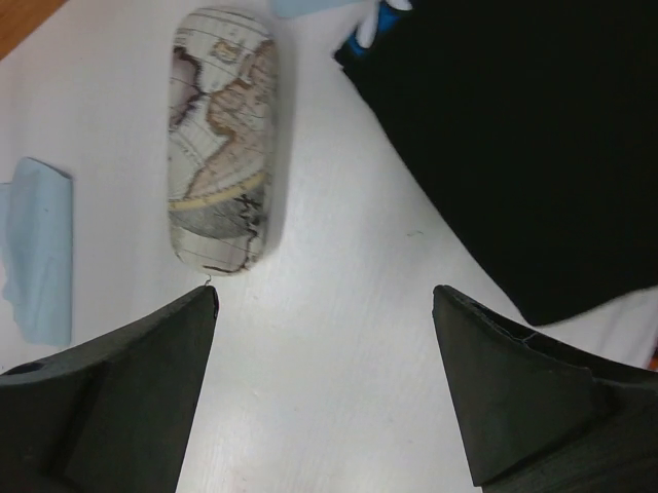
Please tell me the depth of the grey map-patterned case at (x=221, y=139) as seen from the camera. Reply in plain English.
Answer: Estimated at 22.7 cm.
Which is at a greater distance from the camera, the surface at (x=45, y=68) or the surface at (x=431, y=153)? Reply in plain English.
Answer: Probably the surface at (x=45, y=68).
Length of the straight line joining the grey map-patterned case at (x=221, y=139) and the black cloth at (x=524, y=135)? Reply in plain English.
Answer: The distance is about 16.5 cm.
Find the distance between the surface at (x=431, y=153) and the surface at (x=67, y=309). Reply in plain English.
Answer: 30.4 cm or so.
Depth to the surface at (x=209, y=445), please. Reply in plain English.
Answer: I'd estimate 32.3 cm.
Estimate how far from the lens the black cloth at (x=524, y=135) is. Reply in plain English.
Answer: Maybe 21.1 cm.
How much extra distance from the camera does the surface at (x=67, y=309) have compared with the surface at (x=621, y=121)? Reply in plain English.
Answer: About 12.0 cm further away.
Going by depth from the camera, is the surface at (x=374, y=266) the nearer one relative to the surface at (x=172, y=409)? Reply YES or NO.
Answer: NO
